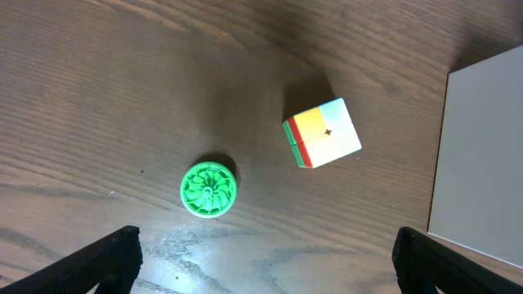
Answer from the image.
(1) To crop this photo so the green round toy stays in but the multicoloured cube near <320, 131> is cut off, which side should I trim from, right or left?
Solution: Right.
(2) Looking from the camera, should the label 'the multicoloured cube near <320, 131> is on the right of the green round toy' be rejected?
Solution: No.
